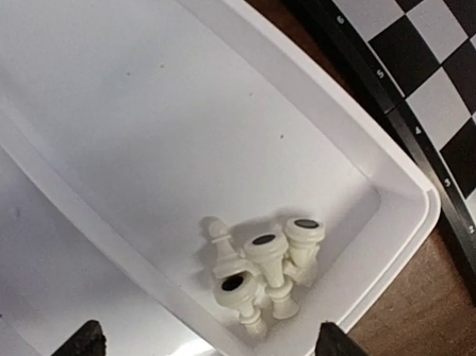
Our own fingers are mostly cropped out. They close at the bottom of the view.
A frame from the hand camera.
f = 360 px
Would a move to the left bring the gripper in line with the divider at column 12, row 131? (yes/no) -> yes
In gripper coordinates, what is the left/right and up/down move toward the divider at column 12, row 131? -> 9.1 centimetres to the left; 3.7 centimetres up
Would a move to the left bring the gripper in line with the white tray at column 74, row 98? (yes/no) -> yes
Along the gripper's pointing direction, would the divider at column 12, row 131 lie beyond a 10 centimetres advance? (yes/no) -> no
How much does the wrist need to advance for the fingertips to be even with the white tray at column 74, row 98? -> approximately 9.2 centimetres
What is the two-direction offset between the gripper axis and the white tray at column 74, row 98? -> 6.5 centimetres to the left; 4.6 centimetres up
